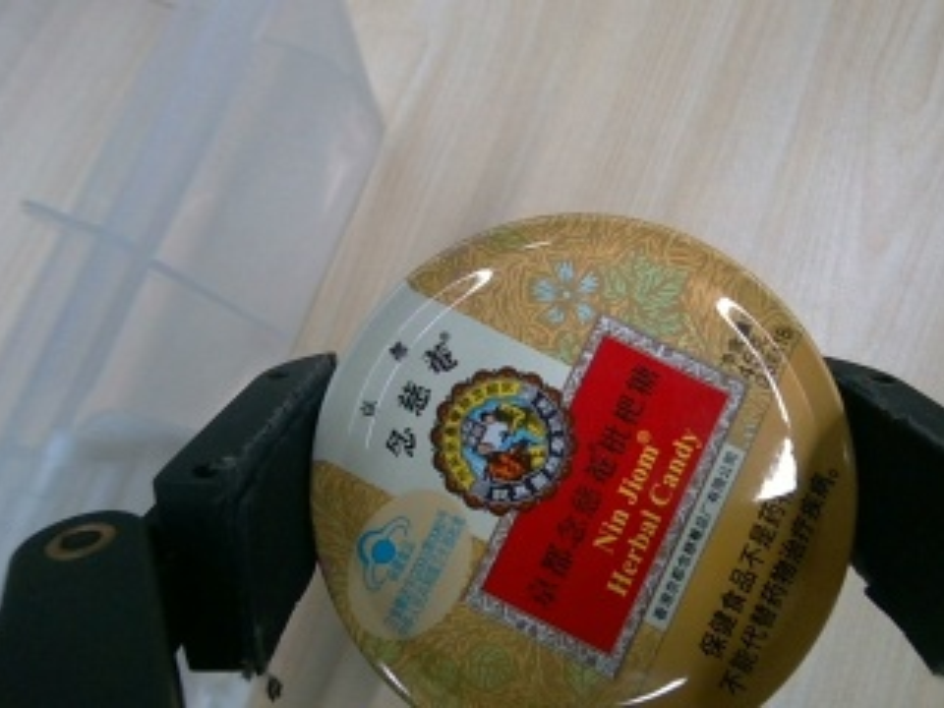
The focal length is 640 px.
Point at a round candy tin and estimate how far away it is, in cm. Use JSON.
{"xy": [585, 479], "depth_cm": 7.8}
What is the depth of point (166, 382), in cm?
19.5
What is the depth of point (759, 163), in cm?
21.0
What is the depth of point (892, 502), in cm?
8.0
